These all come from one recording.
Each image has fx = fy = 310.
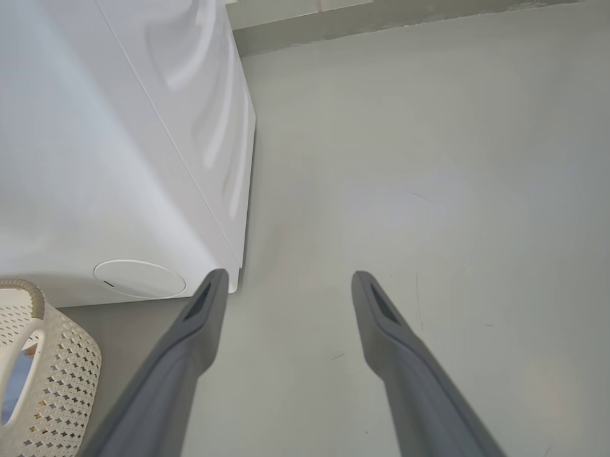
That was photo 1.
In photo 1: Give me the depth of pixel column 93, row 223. 27.3 cm
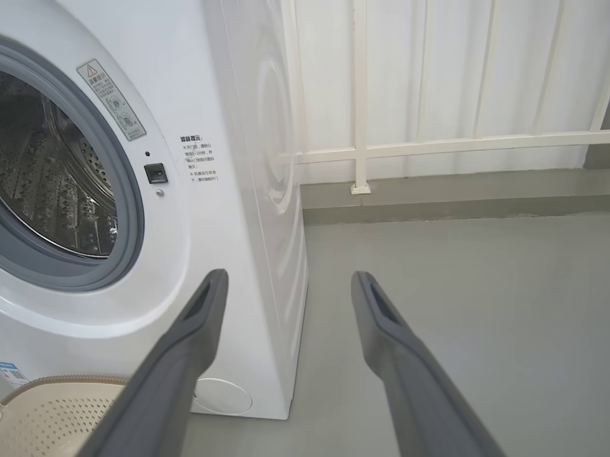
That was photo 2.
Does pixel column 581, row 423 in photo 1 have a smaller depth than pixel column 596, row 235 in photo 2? yes
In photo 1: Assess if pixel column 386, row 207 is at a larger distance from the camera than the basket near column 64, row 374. yes
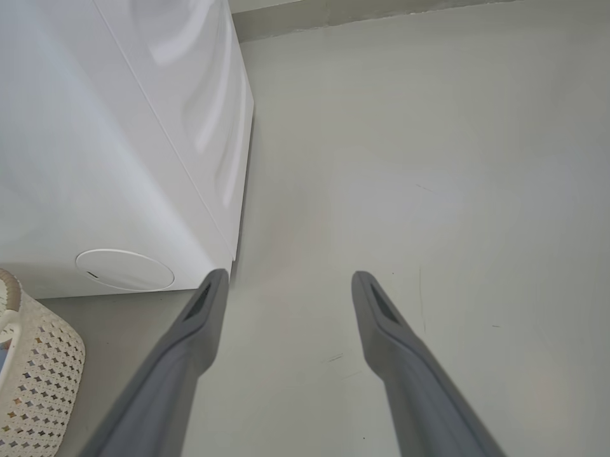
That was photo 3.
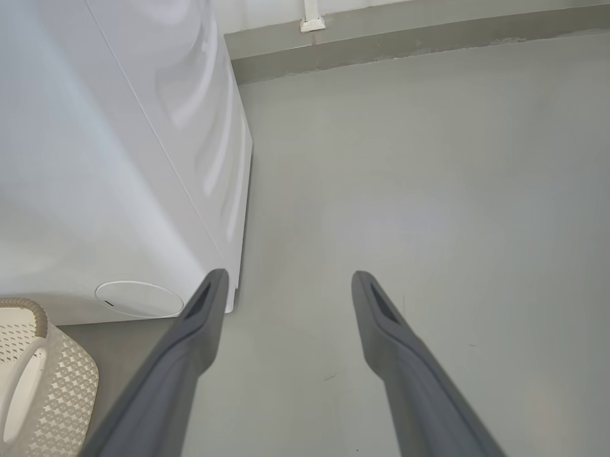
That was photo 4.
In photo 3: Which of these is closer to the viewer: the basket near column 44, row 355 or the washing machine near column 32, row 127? the washing machine
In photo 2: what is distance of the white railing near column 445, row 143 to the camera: 106.5 cm
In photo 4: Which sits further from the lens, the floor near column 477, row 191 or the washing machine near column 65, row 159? the floor
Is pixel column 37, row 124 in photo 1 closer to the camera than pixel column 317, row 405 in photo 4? yes
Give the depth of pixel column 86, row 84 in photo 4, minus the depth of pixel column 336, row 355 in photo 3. -16.3 cm
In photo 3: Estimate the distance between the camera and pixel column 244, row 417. 31.8 cm
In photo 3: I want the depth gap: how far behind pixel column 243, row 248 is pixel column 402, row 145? 8.0 cm
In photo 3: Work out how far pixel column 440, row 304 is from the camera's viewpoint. 36.1 cm
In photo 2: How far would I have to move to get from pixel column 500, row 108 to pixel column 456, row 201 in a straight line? 34.2 cm
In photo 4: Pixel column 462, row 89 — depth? 72.4 cm
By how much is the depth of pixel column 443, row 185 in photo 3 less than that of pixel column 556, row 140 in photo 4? 12.1 cm
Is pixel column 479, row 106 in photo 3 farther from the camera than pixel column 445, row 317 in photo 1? yes
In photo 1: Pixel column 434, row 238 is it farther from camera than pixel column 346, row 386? yes
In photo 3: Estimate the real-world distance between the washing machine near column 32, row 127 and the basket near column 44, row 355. 25.0 cm
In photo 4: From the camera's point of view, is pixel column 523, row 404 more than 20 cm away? yes
